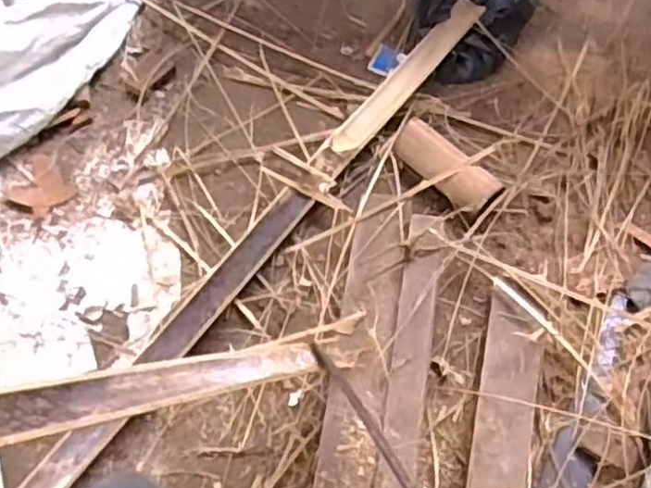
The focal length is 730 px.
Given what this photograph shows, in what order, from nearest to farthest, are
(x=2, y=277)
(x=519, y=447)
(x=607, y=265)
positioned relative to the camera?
(x=519, y=447) < (x=607, y=265) < (x=2, y=277)

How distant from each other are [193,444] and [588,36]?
0.694m

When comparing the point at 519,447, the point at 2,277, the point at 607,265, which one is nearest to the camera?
the point at 519,447

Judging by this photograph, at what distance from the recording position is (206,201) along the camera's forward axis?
0.888 metres

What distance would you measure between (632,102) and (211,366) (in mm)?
610

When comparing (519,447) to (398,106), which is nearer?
(519,447)

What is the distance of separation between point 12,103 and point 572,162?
670mm

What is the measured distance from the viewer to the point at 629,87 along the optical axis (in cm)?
87.3

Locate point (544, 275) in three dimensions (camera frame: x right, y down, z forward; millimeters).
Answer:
(244, 35, 794)

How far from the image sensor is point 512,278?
79.1 cm

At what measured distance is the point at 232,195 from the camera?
35.04 inches

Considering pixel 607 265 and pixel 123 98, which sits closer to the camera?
pixel 607 265

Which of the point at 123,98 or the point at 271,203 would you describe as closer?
the point at 271,203

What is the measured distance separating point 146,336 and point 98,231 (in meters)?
0.143

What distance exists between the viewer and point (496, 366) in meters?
0.750

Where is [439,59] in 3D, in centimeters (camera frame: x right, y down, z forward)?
(14.1, -22.8, 89.2)

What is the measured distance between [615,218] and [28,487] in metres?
0.701

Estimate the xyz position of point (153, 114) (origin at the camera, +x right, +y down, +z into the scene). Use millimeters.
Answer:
(-211, -161, 941)

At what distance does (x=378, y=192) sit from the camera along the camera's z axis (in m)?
0.875

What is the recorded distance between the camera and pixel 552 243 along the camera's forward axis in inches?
32.80

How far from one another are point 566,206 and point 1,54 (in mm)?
679

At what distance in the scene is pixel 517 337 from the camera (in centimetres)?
74.8

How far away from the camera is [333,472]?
727 millimetres
